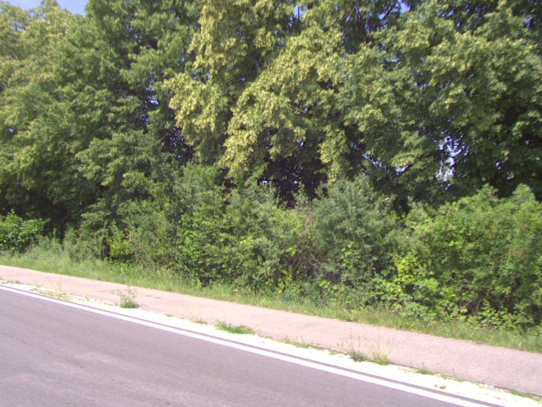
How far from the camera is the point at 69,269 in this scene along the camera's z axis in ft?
53.6

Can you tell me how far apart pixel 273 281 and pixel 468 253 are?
4.47m

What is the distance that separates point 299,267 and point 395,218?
106 inches

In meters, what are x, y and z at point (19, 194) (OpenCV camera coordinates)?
(-14.03, -0.48, 24.36)

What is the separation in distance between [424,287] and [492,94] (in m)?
3.62

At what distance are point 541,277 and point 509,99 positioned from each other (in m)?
3.33

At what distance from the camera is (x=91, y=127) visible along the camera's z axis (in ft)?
65.4

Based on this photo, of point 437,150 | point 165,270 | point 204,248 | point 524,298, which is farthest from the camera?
point 165,270

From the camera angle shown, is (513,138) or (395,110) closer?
(513,138)

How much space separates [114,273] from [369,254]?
924 centimetres

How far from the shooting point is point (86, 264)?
16234mm

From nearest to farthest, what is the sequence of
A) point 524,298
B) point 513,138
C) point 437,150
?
point 524,298 < point 513,138 < point 437,150

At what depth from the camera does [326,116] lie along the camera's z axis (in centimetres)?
1570

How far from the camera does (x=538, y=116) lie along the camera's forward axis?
8.81 metres

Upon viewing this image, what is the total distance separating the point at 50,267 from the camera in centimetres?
1749

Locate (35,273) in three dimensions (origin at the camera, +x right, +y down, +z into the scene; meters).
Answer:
(-8.52, 2.46, 15.79)

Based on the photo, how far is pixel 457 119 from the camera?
32.8ft

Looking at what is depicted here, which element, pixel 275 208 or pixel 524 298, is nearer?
pixel 524 298

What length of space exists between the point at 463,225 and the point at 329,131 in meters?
5.17

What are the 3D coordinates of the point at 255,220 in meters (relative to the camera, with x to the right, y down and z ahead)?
(-0.40, 0.42, 11.57)

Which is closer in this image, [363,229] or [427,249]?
[427,249]

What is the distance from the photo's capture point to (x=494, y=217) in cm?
817

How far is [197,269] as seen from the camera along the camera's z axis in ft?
42.1
